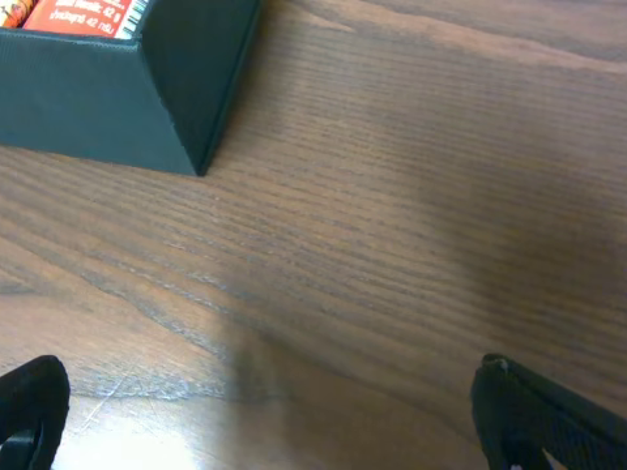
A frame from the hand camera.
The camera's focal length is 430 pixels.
Q1. Need to align with the box seen at x=109, y=99: what's my horizontal and vertical correction? Report lengths in inches. Digits only. Count right and down as positive.
A1. -2.2, -2.0

Q2. How far does the arm still need to advance before the fingertips are even with the box seen at x=109, y=99? Report lengths in inches. Digits only.
A2. 3.4

